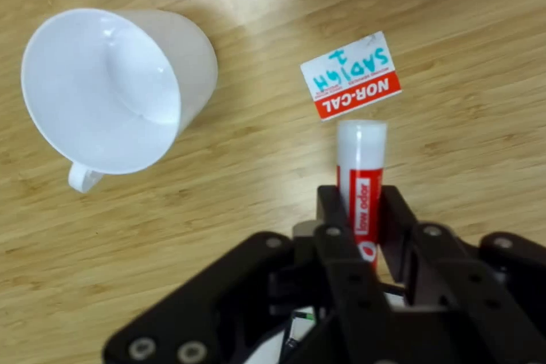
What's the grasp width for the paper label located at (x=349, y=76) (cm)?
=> ~5.2 cm
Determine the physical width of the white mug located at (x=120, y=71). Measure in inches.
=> ~2.7 in
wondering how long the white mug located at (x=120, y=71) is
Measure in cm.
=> ~10.1 cm
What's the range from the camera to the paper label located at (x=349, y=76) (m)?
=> ~0.255 m
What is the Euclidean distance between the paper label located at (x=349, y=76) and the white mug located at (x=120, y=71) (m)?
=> ~0.141 m
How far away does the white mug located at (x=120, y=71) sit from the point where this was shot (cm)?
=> ~26.0 cm
